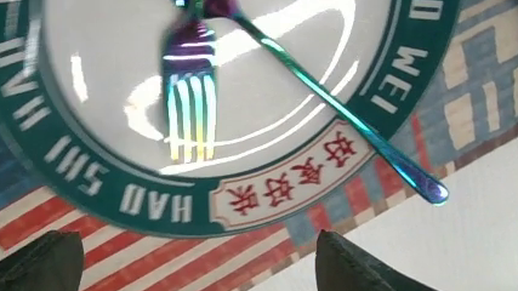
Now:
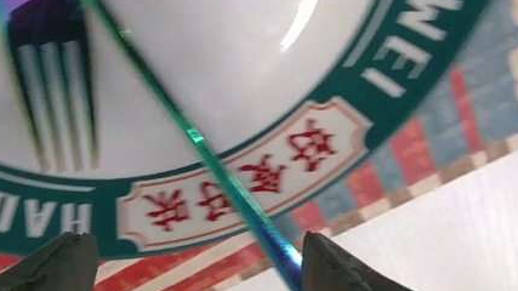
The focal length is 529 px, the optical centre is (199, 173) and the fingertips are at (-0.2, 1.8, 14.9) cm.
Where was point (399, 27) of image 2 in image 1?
[393, 68]
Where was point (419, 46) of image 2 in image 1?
[404, 80]
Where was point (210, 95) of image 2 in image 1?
[278, 111]
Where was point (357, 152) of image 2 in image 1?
[369, 152]
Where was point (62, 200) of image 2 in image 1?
[173, 193]
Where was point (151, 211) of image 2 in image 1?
[232, 201]
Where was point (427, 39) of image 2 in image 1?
[409, 75]
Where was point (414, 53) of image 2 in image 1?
[402, 85]
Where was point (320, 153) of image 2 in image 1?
[346, 154]
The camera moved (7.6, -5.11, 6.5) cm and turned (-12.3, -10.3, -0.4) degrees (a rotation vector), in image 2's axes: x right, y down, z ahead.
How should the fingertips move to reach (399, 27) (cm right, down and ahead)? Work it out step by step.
Same point in image 1: (393, 68)
Lens distortion: small
Corrected for the turn = (393, 68) rotated by (12.3, 10.3, 0.4) degrees = (531, -72)
Parallax in x = 531 - 399 = 132 px
Pixels from centre = 531 - 199 = 332 px
Depth = (focal length * move right - pixels from centre * move ahead) / parallax = (529 * 7.6 - 332 * 6.5) / 132 = (4020.4 - 2158) / 132 = 1862.4 / 132 = 14.1 cm
Right of the camera = (x - centre x) * depth / focal length = (399 - 199) * 14.1 / 529 = 5.3 cm
Down from the camera = (y - centre y) * depth / focal length = (27 - 173) * 14.1 / 529 = -3.9 cm
From the fingertips = (right, down, depth) - fingertips = (5.3, -3.9, 14.1) - (-0.2, 1.8, 14.9) = (5.5, -5.7, -0.8) cm
Between the fingers? no
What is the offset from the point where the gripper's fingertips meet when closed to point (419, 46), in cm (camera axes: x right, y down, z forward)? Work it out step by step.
Same point in image 1: (404, 80)
Lens distortion: small
Corrected for the turn = (404, 80) rotated by (12.3, 10.3, 0.4) degrees = (544, -58)
Parallax in x = 544 - 419 = 125 px
Pixels from centre = 544 - 199 = 345 px
Depth = (focal length * move right - pixels from centre * move ahead) / parallax = (529 * 7.6 - 345 * 6.5) / 125 = (4020.4 - 2242.5) / 125 = 1777.9 / 125 = 14.2 cm
Right of the camera = (x - centre x) * depth / focal length = (419 - 199) * 14.2 / 529 = 5.9 cm
Down from the camera = (y - centre y) * depth / focal length = (46 - 173) * 14.2 / 529 = -3.4 cm
From the fingertips = (right, down, depth) - fingertips = (5.9, -3.4, 14.2) - (-0.2, 1.8, 14.9) = (6.1, -5.2, -0.7) cm
Between the fingers? no
